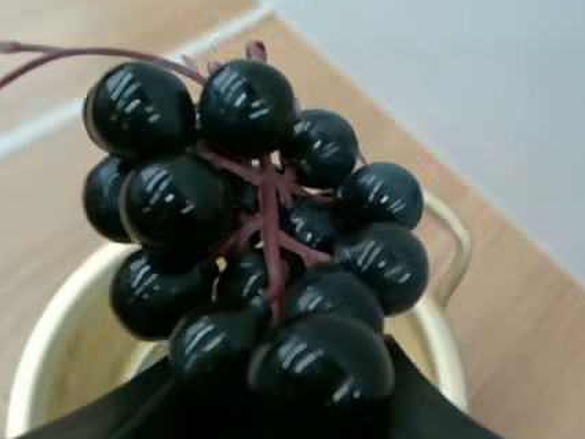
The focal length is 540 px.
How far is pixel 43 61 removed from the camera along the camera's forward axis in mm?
315

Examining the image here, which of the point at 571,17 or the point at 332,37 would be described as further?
the point at 332,37

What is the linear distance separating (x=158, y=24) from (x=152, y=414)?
0.300 meters

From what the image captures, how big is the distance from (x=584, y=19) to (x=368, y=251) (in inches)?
7.60

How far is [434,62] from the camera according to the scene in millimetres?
310

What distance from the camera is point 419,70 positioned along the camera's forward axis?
1.056 ft

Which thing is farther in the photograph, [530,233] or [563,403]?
[530,233]

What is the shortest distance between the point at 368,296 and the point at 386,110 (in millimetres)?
246

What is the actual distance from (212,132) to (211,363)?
0.043 meters

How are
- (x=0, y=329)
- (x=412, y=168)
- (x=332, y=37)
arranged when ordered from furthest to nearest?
(x=332, y=37) → (x=412, y=168) → (x=0, y=329)

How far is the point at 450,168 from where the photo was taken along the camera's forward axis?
1.017 ft

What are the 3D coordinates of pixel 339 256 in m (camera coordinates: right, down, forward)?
(0.009, 0.007, 0.106)

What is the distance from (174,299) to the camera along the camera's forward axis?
0.338 ft

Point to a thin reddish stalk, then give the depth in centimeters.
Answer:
[47,55], 31.7 centimeters

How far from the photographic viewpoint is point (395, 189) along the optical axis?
0.359ft

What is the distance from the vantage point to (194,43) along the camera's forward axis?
13.09 inches

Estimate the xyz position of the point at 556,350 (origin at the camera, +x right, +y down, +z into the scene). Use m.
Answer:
(0.138, 0.069, 0.267)

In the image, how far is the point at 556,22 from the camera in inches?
9.26
